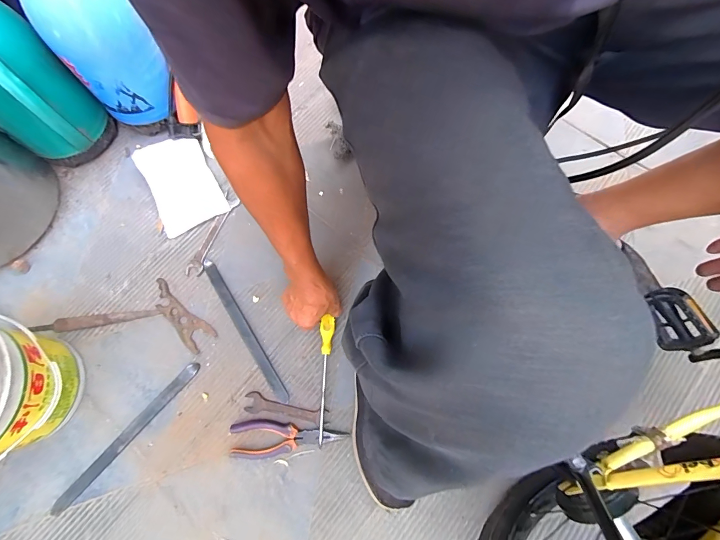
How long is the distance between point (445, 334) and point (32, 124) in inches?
30.76

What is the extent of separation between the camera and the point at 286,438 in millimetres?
559

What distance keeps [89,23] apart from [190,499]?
72.6cm

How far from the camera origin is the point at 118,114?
0.671m

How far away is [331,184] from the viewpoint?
2.328 ft

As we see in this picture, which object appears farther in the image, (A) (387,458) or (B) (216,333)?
(B) (216,333)

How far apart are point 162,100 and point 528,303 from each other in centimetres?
74.8

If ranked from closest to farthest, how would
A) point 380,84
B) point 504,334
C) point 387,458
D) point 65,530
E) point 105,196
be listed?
point 504,334 → point 380,84 → point 387,458 → point 65,530 → point 105,196

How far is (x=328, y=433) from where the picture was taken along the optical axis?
564 mm

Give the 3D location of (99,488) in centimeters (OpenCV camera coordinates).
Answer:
(-39.9, 33.4, 54.2)

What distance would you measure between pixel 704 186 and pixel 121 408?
2.951 ft

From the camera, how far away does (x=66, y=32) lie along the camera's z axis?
51.4 centimetres

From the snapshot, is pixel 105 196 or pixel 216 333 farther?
pixel 105 196

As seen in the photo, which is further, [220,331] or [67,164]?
[67,164]

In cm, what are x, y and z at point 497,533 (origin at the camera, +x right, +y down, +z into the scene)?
(17.9, 34.1, 45.8)

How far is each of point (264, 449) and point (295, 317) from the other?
0.213m

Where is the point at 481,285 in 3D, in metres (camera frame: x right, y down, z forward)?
(0.047, 0.006, 0.136)

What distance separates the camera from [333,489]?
549mm

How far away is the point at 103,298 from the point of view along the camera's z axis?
0.638m

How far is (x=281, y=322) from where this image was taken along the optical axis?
2.071 ft

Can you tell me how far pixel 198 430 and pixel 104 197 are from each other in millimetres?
487

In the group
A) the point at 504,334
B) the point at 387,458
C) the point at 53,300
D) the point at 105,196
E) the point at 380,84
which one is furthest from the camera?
the point at 105,196

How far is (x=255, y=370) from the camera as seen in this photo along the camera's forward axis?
606 mm
